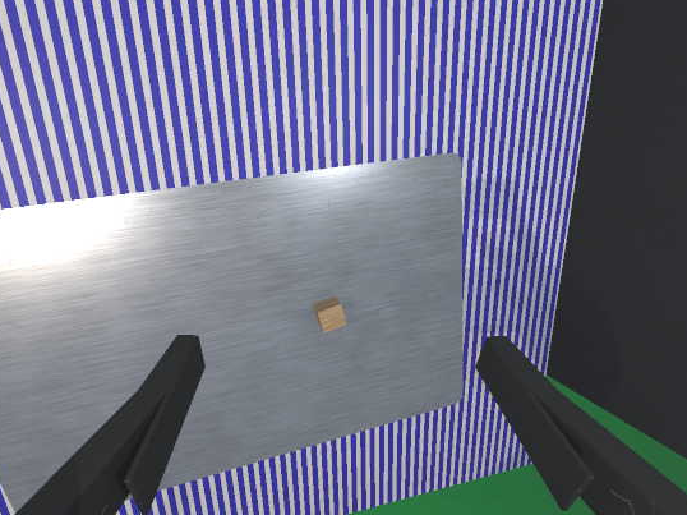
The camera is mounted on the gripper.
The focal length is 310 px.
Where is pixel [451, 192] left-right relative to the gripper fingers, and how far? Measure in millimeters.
Approximately 130 mm to the right.

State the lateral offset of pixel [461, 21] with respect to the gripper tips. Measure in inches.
Looks like 4.9 in to the right.

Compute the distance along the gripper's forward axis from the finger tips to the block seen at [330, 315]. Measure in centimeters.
16.1 cm.

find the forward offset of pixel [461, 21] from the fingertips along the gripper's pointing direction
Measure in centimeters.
Around 27.7 cm forward.

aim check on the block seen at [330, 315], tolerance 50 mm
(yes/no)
no

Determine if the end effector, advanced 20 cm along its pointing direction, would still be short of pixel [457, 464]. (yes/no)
no

